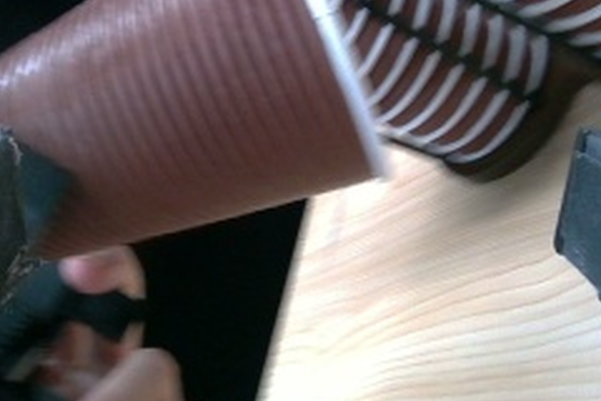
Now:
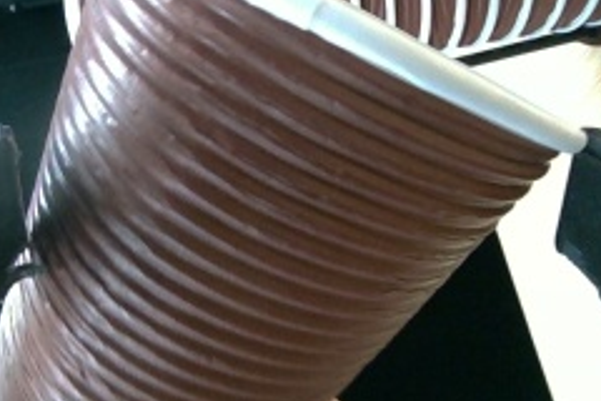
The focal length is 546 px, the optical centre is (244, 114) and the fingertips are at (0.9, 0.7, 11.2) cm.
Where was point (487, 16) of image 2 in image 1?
[399, 101]
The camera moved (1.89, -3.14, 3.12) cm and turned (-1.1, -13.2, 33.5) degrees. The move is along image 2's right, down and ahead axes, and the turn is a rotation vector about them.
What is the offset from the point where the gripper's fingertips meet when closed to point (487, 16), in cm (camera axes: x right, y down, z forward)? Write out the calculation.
In image 1: (399, 101)
Lens distortion: small
Without the rotation = (399, 101) rotated by (1.1, 13.2, -33.5) degrees = (499, -40)
Parallax in y = -40 - 16 = -56 px
Pixels from centre = -40 - 114 = -154 px
Depth = (focal length * move down - pixels from centre * move ahead) / parallax = (546 * (-3.14) - (-154) * 3.12) / (-56) = (-1714.44 - (-480.48)) / (-56) = -1233.96 / (-56) = 22.0 cm
Right of the camera = (x - centre x) * depth / focal length = (487 - 244) * 22.0 / 546 = 9.8 cm
Down from the camera = (y - centre y) * depth / focal length = (16 - 114) * 22.0 / 546 = -3.9 cm
From the fingertips = (right, down, depth) - fingertips = (9.8, -3.9, 22.0) - (0.9, 0.7, 11.2) = (8.9, -4.6, 10.8) cm
Is that point where the fingertips would close? no
